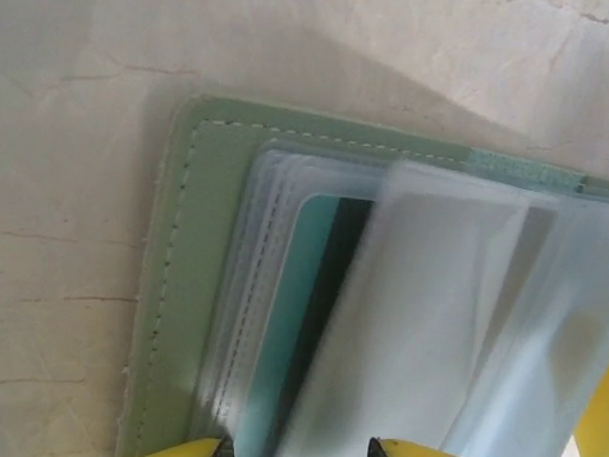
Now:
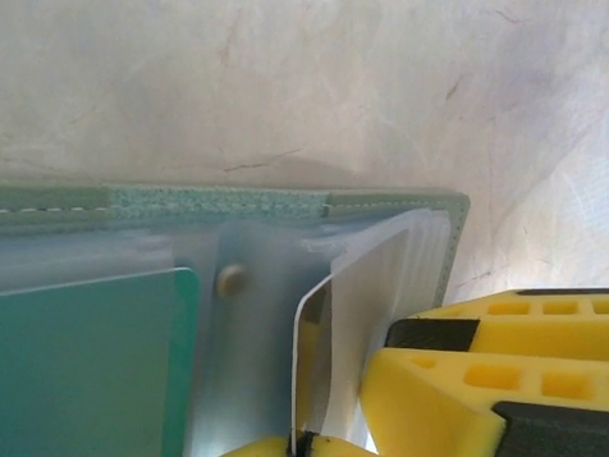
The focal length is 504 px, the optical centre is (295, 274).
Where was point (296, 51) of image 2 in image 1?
[593, 67]
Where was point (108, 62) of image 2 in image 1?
[494, 62]
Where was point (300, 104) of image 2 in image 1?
[584, 106]
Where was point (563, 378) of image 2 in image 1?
out of view
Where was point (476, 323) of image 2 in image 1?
moved
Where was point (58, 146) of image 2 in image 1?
[454, 114]
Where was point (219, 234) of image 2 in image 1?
[516, 195]
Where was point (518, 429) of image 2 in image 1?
moved
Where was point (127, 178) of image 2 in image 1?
[477, 143]
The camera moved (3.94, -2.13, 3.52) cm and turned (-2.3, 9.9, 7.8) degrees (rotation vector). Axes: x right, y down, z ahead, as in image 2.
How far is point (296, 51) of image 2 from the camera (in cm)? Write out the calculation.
Same point in image 1: (593, 67)
Lens distortion: small
Without the rotation = (593, 67) rotated by (2.3, -9.9, -7.8) degrees = (460, 29)
Disparity in x = 460 - 296 = 164 px
Pixels from centre = 460 - 295 = 165 px
Depth = (focal length * move right - pixels from centre * move ahead) / disparity = (504 * 3.94 - 165 * 3.52) / 164 = (1985.76 - 580.8) / 164 = 1404.96 / 164 = 8.6 cm
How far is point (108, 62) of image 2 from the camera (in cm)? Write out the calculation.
Same point in image 1: (494, 62)
Lens distortion: small
Without the rotation = (494, 62) rotated by (2.3, -9.9, -7.8) degrees = (371, 30)
Disparity in x = 371 - 108 = 263 px
Pixels from centre = 371 - 295 = 76 px
Depth = (focal length * move right - pixels from centre * move ahead) / disparity = (504 * 3.94 - 76 * 3.52) / 263 = (1985.76 - 267.52) / 263 = 1718.24 / 263 = 6.5 cm
